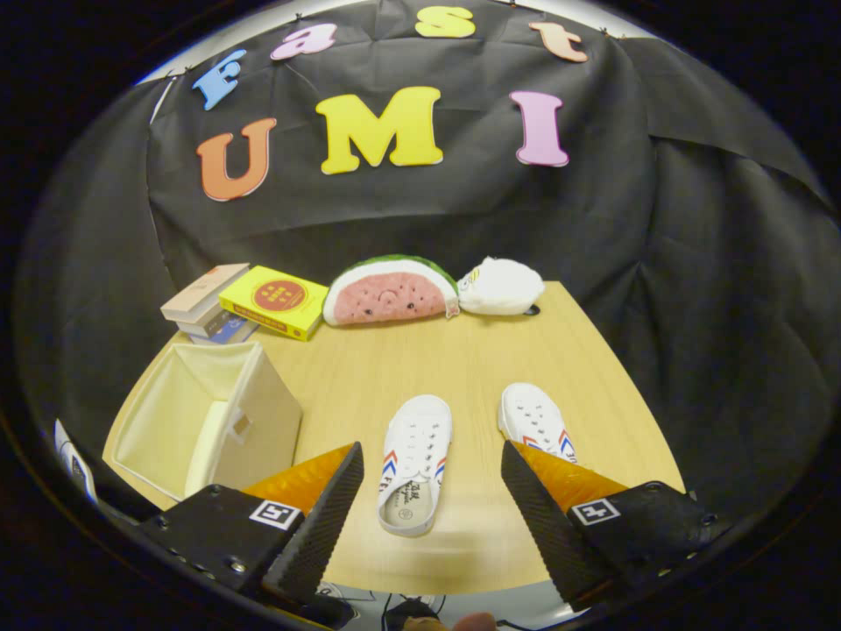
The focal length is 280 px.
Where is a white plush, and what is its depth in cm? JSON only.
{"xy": [501, 287], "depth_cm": 59.5}
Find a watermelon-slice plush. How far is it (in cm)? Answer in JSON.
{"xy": [393, 291], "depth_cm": 58.8}
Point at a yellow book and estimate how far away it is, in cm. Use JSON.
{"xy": [275, 301], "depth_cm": 59.1}
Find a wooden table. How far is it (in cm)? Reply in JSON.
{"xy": [466, 369], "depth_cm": 49.3}
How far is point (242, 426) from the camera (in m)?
0.236
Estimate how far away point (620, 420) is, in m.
0.354
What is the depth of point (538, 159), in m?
0.693
